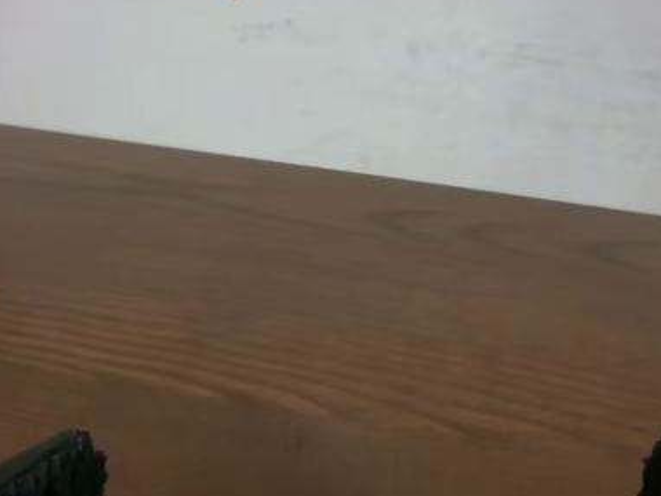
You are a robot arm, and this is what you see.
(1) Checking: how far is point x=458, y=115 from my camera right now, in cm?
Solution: 57.5 centimetres
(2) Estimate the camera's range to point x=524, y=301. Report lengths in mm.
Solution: 421 millimetres
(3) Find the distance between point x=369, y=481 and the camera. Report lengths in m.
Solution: 0.277 metres
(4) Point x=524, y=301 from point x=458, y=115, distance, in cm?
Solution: 23.5 centimetres
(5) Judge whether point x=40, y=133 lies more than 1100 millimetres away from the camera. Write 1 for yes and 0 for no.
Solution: 0
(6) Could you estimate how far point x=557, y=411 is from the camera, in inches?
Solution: 12.7 inches
